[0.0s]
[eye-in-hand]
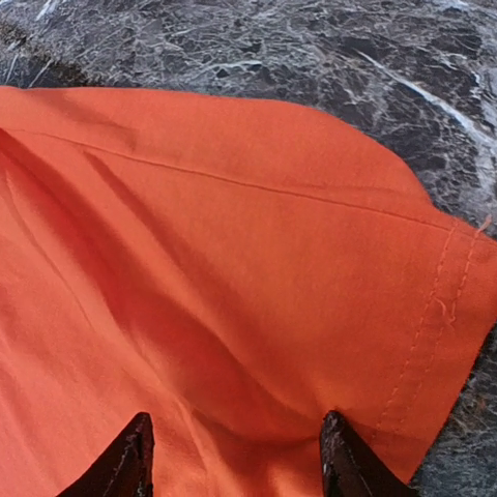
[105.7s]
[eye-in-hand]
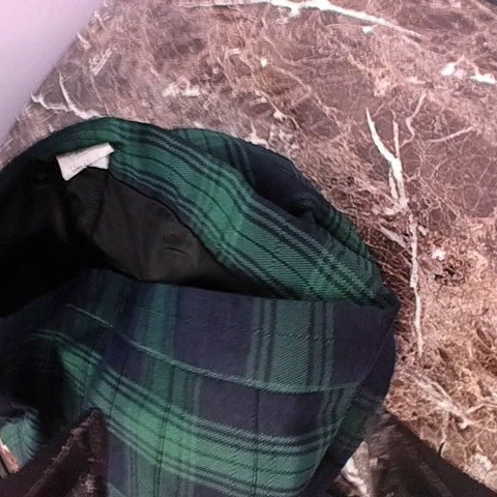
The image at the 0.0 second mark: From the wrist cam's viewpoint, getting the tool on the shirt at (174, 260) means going up.
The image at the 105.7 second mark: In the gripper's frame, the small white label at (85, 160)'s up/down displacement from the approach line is 4.9 centimetres up.
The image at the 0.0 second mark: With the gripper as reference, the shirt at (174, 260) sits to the left.
